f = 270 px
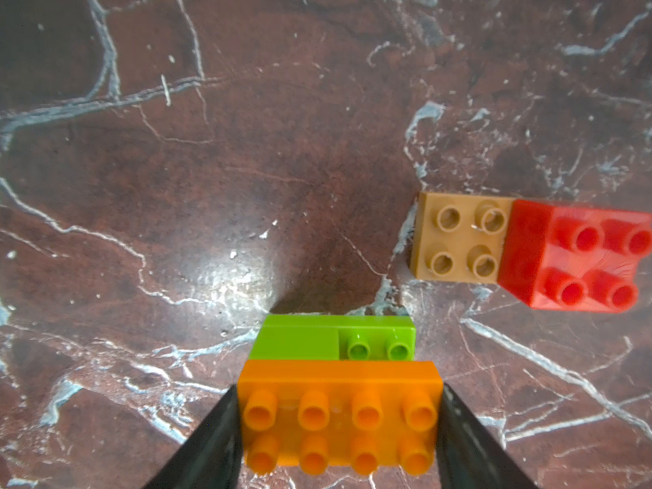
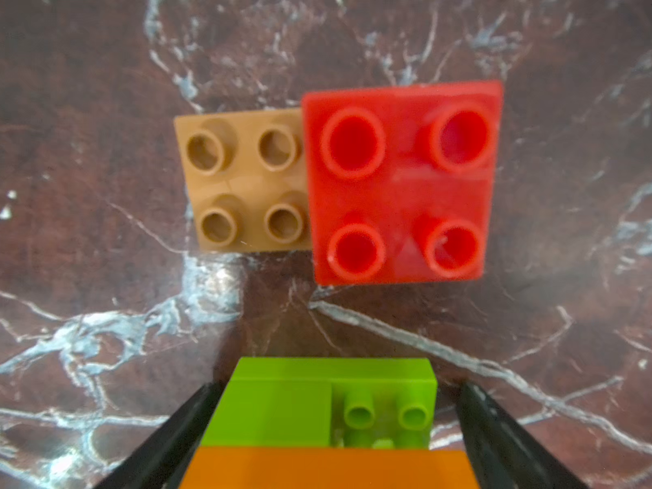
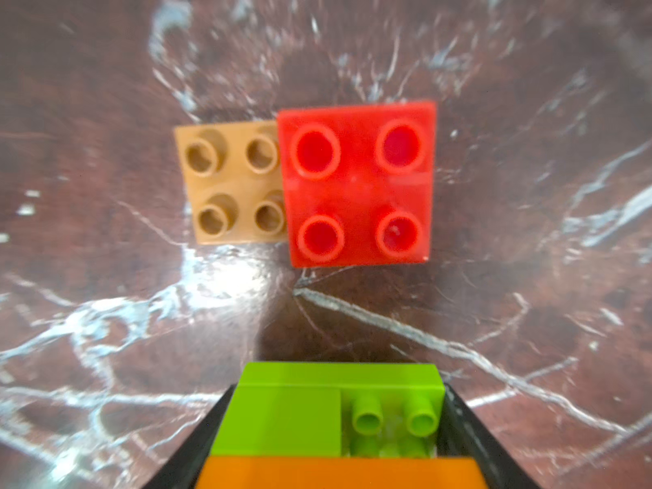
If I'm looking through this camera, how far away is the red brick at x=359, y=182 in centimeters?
6
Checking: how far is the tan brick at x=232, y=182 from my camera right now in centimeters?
8
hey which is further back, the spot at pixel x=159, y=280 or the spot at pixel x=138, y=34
spot at pixel x=159, y=280
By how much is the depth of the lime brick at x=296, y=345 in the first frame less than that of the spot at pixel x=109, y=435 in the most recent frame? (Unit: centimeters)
3
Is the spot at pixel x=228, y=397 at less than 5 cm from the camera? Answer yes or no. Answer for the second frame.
No
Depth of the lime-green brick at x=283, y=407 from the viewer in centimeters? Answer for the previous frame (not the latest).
8
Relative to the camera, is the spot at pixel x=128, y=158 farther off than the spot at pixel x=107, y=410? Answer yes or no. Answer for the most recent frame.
No
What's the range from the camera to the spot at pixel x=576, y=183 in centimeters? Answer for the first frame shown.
11
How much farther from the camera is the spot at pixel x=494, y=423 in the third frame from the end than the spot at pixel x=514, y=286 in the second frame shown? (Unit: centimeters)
5
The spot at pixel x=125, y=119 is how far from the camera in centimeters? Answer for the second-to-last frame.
7
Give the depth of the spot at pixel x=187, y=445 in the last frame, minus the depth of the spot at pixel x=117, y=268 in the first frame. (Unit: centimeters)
-5
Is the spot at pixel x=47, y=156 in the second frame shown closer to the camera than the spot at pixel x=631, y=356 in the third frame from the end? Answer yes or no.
Yes
